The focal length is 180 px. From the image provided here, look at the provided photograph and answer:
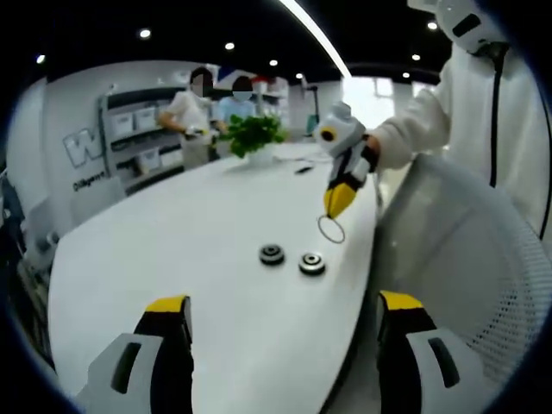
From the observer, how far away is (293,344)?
169 millimetres

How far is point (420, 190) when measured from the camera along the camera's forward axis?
0.844 feet

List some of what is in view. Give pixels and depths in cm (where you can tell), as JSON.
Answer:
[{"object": "dangling ring", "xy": [321, 228]}, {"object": "wheels", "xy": [272, 254], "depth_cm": 29.7}]

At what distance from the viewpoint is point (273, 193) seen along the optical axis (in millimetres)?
598

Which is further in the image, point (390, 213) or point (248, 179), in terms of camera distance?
point (248, 179)

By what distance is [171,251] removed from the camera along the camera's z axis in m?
0.345

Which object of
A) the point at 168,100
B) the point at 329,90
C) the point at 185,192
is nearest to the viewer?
the point at 185,192

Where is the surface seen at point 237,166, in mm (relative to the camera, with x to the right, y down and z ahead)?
(-268, -284, 1098)

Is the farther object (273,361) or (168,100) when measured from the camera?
(168,100)

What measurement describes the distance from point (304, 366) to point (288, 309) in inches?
3.33

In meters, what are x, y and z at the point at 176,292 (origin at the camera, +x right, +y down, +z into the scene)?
(-0.170, 0.132, 0.242)

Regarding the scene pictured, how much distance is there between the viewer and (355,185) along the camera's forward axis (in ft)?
0.792

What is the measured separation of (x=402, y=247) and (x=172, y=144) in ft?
10.305

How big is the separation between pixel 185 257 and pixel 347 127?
37.8cm

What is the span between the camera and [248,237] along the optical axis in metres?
0.379

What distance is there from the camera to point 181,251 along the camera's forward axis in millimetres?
344

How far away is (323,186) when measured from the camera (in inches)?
24.62

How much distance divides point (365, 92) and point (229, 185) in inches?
201.98
